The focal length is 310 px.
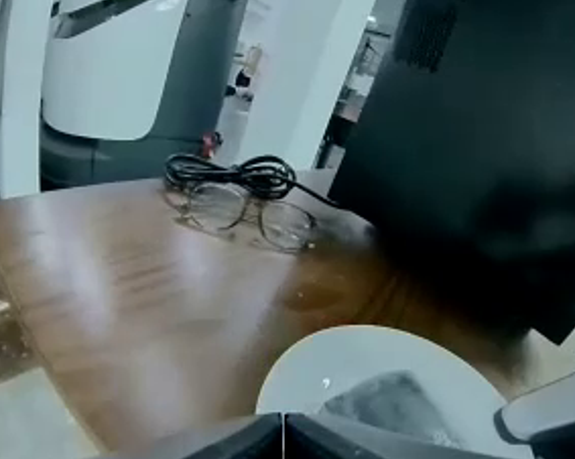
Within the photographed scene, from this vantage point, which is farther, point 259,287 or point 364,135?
point 364,135

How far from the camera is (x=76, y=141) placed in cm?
117.7

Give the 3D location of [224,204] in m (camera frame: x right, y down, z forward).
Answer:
(-0.086, -0.036, 0.417)

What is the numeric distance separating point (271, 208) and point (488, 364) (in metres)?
0.35

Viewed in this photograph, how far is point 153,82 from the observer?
1.27 m

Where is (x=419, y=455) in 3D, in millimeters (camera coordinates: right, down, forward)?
(36, 60, 65)

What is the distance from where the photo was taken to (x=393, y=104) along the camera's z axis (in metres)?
0.42

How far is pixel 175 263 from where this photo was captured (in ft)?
0.87

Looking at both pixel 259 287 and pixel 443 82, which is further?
pixel 443 82

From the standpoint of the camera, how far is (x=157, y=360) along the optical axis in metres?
0.17

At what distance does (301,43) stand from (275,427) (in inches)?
57.77

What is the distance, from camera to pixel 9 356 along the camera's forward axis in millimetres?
131

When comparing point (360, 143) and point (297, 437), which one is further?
point (360, 143)

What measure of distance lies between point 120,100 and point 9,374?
1.39 m

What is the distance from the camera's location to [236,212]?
0.41m

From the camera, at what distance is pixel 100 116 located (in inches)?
46.86

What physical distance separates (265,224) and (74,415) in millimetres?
307
